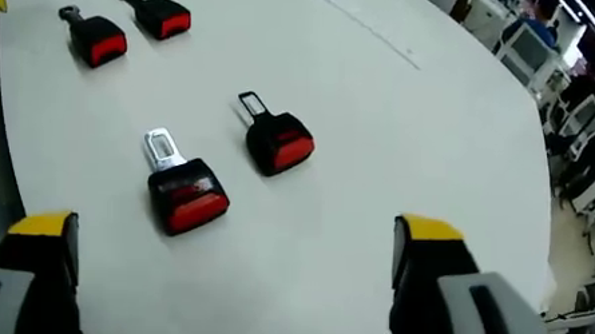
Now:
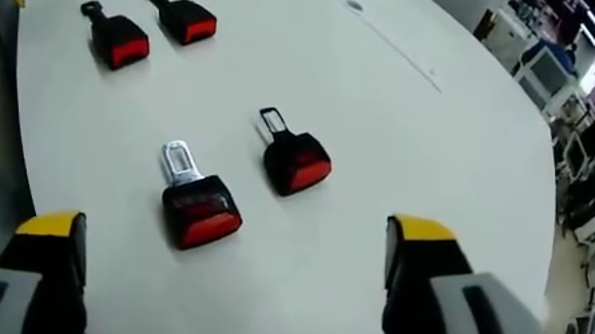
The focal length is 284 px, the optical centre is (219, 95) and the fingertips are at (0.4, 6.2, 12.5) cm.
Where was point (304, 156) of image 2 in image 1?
[285, 135]
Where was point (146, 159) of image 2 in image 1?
[129, 148]
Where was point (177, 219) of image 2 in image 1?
[164, 204]
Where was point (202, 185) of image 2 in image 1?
[186, 168]
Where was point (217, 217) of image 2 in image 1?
[203, 198]
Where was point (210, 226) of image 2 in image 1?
[197, 209]
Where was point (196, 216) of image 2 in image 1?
[182, 199]
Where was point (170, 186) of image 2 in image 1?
[154, 172]
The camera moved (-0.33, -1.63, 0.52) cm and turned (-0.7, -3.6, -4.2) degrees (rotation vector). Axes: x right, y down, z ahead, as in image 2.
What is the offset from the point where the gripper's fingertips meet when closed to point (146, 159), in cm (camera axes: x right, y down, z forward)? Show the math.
Match in image 1: (129, 148)
Lens distortion: small
With the camera's turn undone = (129, 148) rotated by (0.7, 3.6, 4.2) degrees = (145, 138)
Shift in y = 138 − 159 = -21 px
Pixels from centre = 138 − 95 = 43 px
Depth = (focal length × move down − pixels from centre × move ahead) / shift = (284 × (-1.63) − 43 × 0.52) / (-21) = (-462.92 − 22.36) / (-21) = -485.28 / (-21) = 23.1 cm
Right of the camera ≈ -6.2 cm
Down from the camera ≈ 5.5 cm
Offset = (right, down, depth) − fingertips = (-6.2, 5.5, 23.1) − (0.4, 6.2, 12.5) = (-6.6, -0.7, 10.6) cm
Between the fingers? no
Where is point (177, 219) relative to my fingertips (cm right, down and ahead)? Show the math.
Match in image 1: (164, 204)
Lens distortion: too large to triangulate
Depth ≈ 18.6 cm
Right of the camera ≈ -3.0 cm
Down from the camera ≈ 8.8 cm
Offset = (right, down, depth) − fingertips = (-3.0, 8.8, 18.6) − (0.4, 6.2, 12.5) = (-3.4, 2.6, 6.1) cm
Between the fingers? no
